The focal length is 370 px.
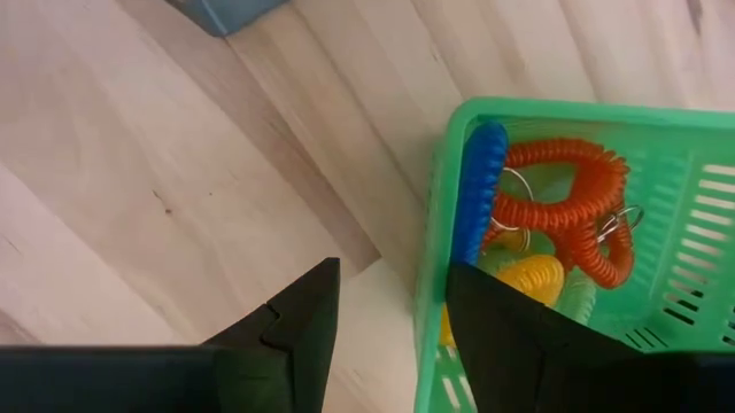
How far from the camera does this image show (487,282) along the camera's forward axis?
0.087m

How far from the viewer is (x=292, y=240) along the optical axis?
6.19 inches

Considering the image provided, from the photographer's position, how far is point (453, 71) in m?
0.146

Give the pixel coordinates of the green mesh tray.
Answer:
[672, 189]

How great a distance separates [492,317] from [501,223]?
6.3cm

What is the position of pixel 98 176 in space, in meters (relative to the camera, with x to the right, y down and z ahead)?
(-0.100, -0.013, 0.140)

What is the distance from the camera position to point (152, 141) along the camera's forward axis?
139mm

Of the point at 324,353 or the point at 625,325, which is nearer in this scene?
the point at 324,353

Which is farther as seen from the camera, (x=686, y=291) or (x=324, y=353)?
(x=686, y=291)

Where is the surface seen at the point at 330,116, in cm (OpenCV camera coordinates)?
(-1.3, -3.6, 14.5)

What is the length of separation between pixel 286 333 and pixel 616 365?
0.047 m

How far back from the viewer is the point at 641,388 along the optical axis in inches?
1.63

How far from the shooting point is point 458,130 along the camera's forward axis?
93mm

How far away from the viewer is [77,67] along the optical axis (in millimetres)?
129

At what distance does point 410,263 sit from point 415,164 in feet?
0.146

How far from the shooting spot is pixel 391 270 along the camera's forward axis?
0.167 meters

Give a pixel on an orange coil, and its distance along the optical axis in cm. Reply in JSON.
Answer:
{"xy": [574, 207], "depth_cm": 13.3}

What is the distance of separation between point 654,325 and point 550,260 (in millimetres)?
101

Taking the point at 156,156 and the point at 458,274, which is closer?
the point at 458,274
